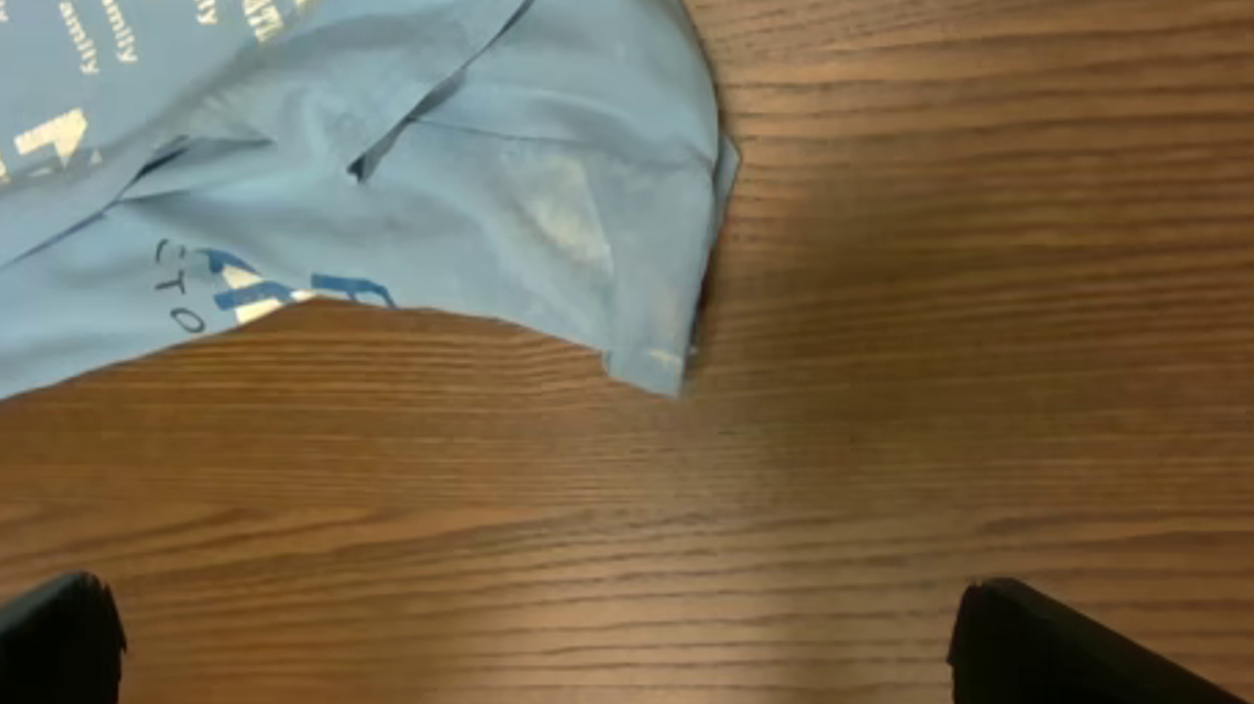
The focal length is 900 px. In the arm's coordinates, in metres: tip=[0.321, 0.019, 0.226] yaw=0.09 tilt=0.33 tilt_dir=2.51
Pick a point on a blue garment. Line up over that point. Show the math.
Blue garment: pixel (435, 144)
Spot straight below the gripper: (703, 263)
Gap right in the picture ≈ -0.102 m
Gap up in the picture ≈ 0.040 m
Picture right, in the arm's axes = (cos(yaw), sin(yaw)) = (cos(0.09), sin(0.09)) = (0.996, 0.090)
Picture up, in the arm's axes = (-sin(yaw), cos(yaw)) = (-0.090, 0.996)
Move = gap right · picture right + gap up · picture up = -0.102 · (0.996, 0.090) + 0.040 · (-0.090, 0.996) = (-0.105, 0.031) m
New position = tip + move = (0.321, 0.019) + (-0.105, 0.031) = (0.216, 0.050) m
Distance to move = √((-0.105)² + 0.031²) = 0.109 m
Already lined up (within 0.02 m)? 0.109 ≥ 0.02, so no
